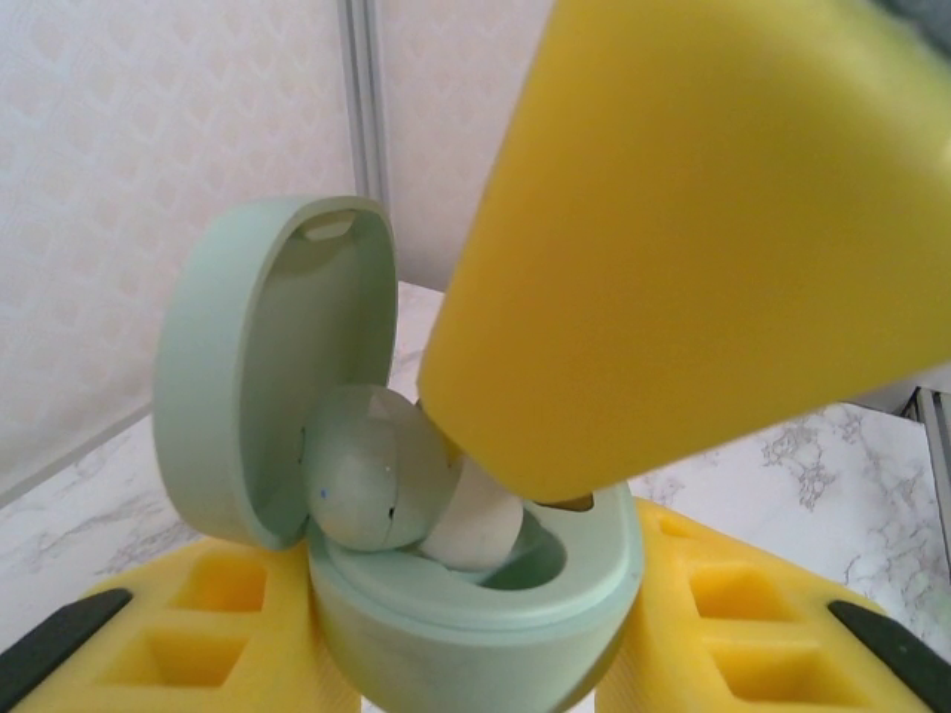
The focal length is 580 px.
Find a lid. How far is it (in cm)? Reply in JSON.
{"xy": [235, 340], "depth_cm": 5.4}
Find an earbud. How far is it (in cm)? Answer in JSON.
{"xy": [384, 489], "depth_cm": 6.1}
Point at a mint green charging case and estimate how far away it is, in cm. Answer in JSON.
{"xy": [453, 646], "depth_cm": 5.7}
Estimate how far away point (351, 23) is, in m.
0.718
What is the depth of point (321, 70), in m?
0.716
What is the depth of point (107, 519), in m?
0.476
